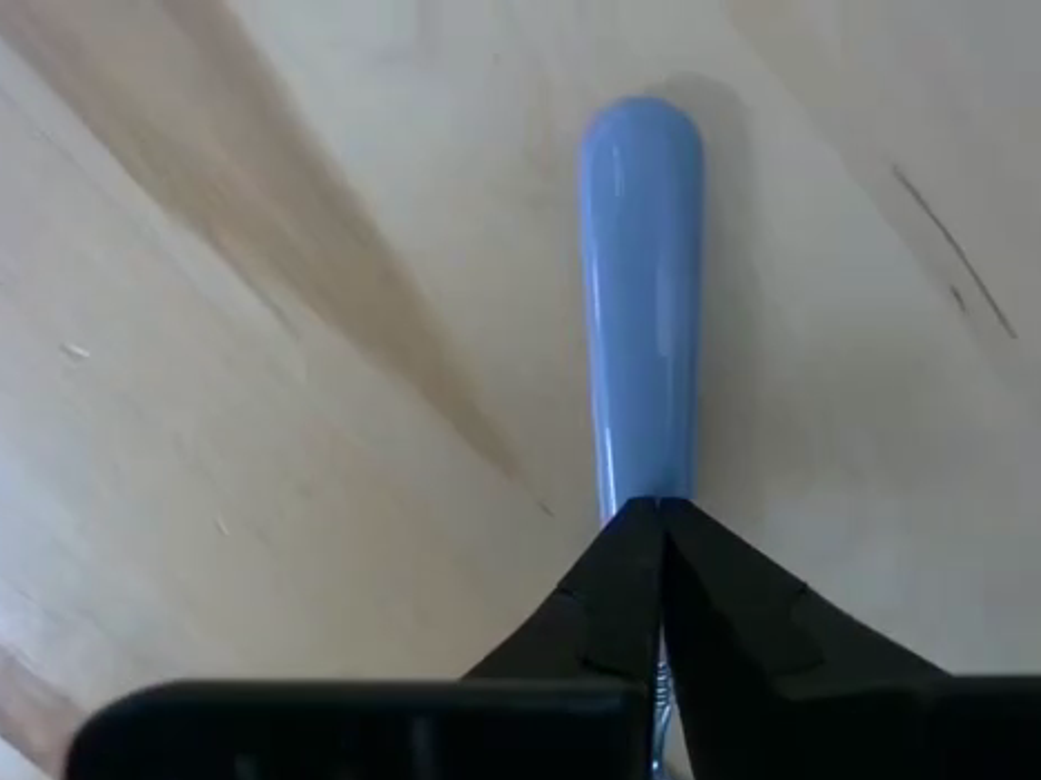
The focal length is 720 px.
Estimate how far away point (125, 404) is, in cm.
11.8
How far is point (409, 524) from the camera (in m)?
0.123
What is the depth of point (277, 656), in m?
0.128
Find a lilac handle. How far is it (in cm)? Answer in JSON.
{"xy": [643, 154], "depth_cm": 10.5}
